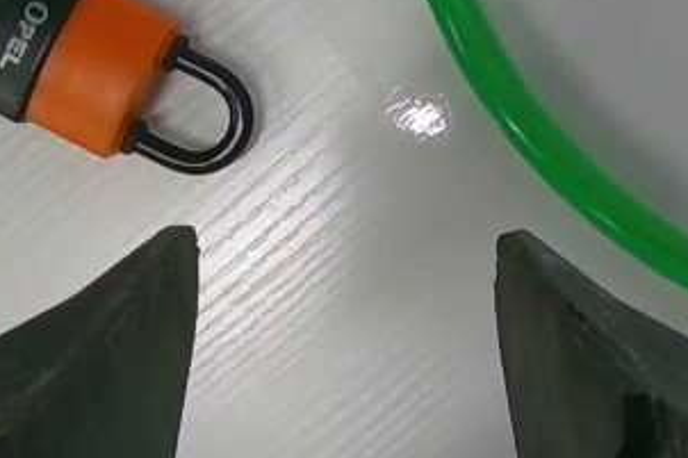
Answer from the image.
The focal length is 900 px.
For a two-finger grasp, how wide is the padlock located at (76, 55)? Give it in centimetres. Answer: 4.0 cm
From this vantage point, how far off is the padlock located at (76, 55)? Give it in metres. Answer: 0.233 m
